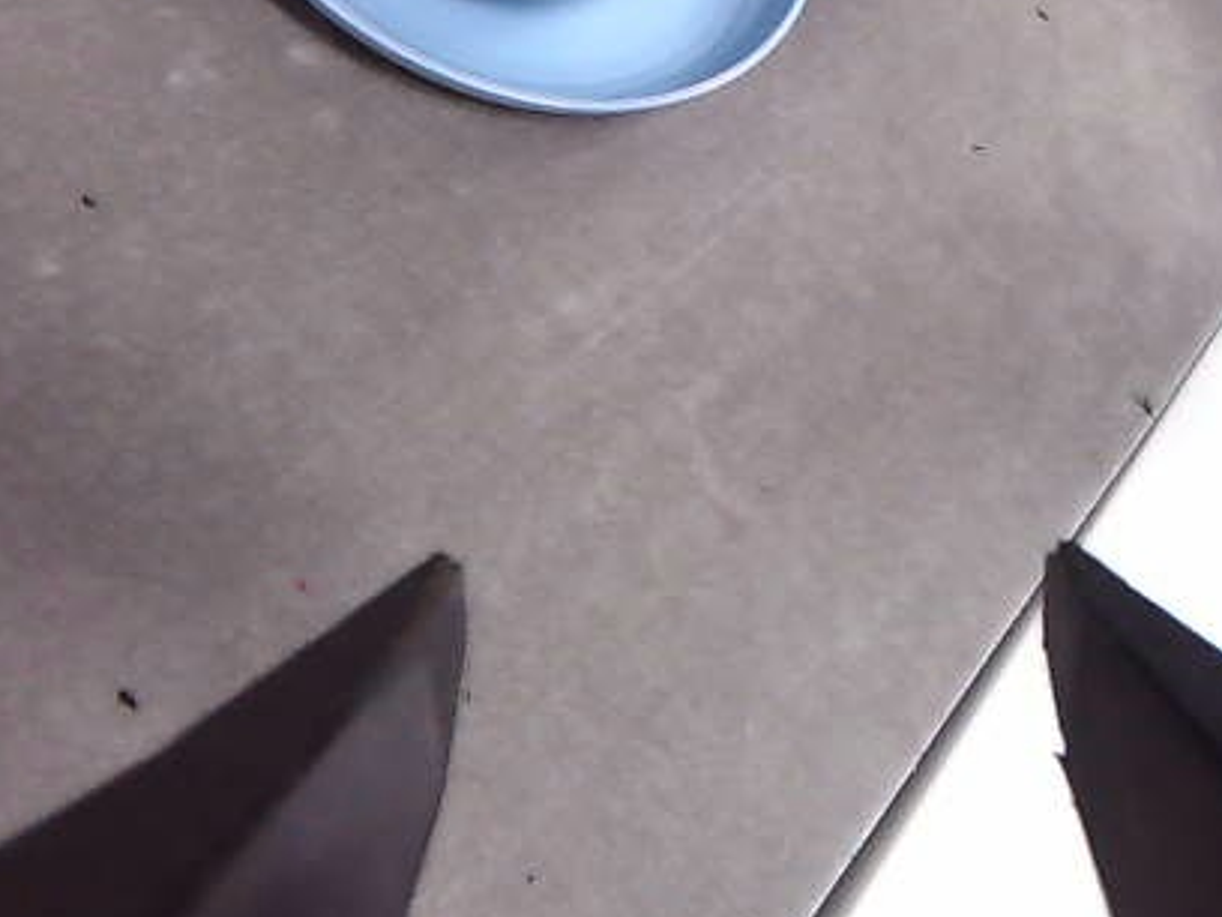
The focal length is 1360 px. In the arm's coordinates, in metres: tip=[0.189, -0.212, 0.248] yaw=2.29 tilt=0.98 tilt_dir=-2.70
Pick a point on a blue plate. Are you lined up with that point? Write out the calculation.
Blue plate: at (672, 37)
Going straight down, the gripper lands at: (381, 914)
Error right in the image: about 0.053 m
Error up in the image: about 0.259 m
Image right, in the arm's axes = (cos(yaw), sin(yaw)) = (cos(2.29), sin(2.29)) = (-0.659, 0.752)
Image up, in the arm's axes = (-sin(yaw), cos(yaw)) = (-0.752, -0.659)
Move = error right * image right + error up * image up = 0.053 * (-0.659, 0.752) + 0.259 * (-0.752, -0.659) = (-0.230, -0.131) m
Target = tip + move = (0.189, -0.212) + (-0.230, -0.131) = (-0.041, -0.343) m
Distance to move = sqrt((-0.230)^2 + (-0.131)^2) = 0.265 m
Lined up (within 0.02 m)? 0.265 >= 0.02, so no
